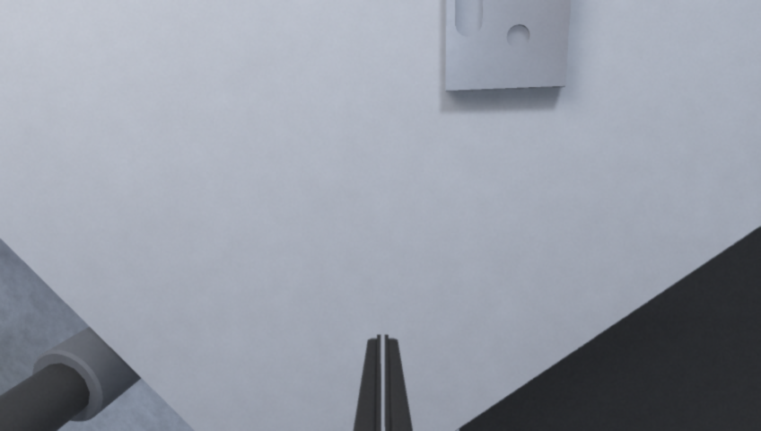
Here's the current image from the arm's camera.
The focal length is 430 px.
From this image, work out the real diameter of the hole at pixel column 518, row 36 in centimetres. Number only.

1.6

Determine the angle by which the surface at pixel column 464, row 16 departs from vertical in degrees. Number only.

90

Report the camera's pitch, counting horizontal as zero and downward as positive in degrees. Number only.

72

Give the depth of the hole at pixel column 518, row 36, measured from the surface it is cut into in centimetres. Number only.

0.4

